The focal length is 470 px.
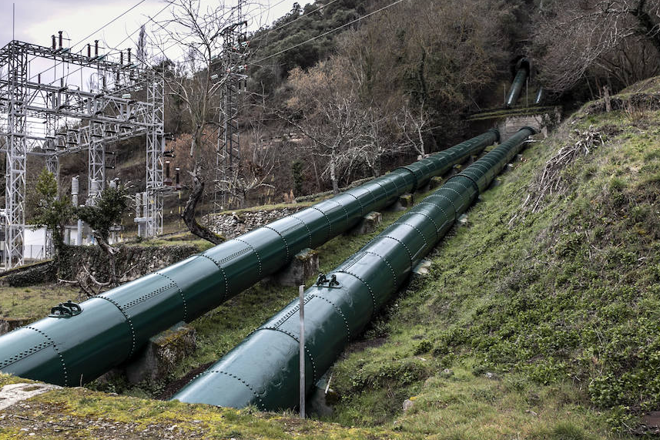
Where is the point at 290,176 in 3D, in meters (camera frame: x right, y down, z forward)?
(-2.41, -2.57, 27.71)

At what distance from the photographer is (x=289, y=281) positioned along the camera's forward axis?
39.2 feet

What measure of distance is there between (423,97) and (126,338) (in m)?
25.3

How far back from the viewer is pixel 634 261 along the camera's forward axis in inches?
284

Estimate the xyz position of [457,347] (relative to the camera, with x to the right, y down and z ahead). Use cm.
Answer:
(203, 205, 770)

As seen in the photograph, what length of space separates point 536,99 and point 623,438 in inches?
1416

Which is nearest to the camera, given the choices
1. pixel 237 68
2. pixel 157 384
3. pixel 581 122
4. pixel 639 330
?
pixel 639 330

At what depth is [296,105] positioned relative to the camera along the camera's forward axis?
110 ft

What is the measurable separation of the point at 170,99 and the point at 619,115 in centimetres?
3241

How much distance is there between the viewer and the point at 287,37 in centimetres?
4537

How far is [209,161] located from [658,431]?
99.3 ft

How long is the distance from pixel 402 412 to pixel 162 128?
20869mm

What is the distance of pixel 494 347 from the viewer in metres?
7.14

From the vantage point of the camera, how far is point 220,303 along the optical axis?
9.22m

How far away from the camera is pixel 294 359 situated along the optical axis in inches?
250

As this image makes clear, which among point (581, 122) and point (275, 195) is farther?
point (275, 195)

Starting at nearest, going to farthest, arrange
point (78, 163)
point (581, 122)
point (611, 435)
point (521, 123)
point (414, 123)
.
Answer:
1. point (611, 435)
2. point (581, 122)
3. point (414, 123)
4. point (521, 123)
5. point (78, 163)

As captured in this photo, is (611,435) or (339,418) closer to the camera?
(611,435)

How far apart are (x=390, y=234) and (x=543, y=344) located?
5.50m

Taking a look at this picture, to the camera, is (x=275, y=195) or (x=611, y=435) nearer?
(x=611, y=435)

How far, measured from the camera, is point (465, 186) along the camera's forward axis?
57.5ft

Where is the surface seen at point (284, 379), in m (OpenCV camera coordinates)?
(-0.60, 2.07, 6.00)

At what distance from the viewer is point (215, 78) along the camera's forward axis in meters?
25.4
